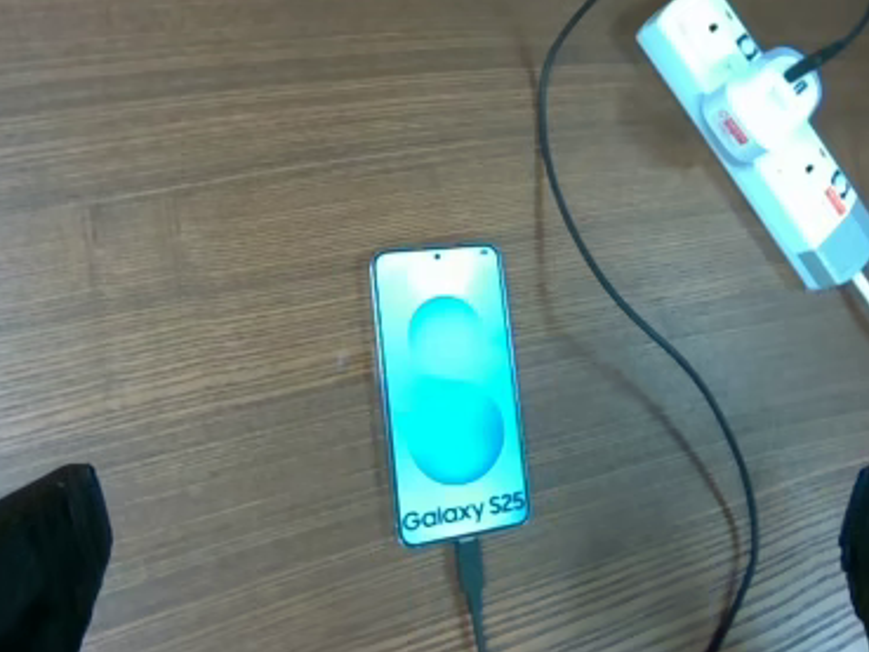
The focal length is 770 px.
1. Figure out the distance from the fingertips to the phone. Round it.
Approx. 12 in
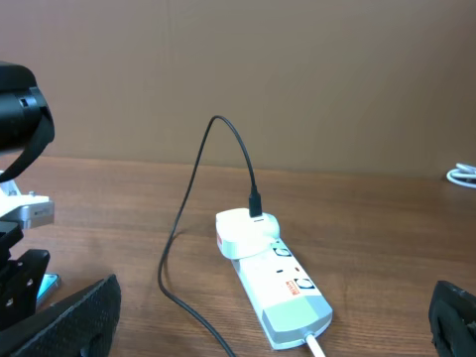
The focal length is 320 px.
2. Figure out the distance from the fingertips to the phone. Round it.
Approx. 13 in
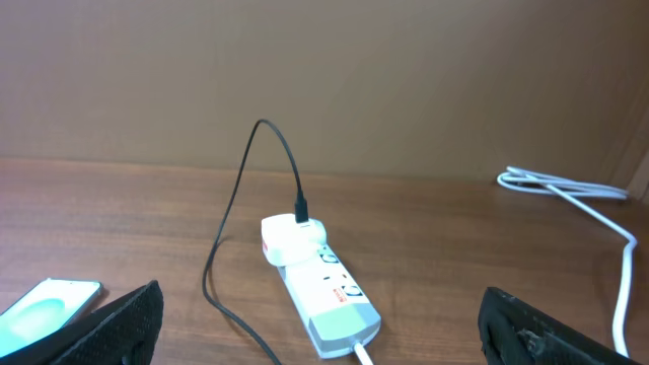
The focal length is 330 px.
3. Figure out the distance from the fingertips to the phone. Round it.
Approx. 14 in
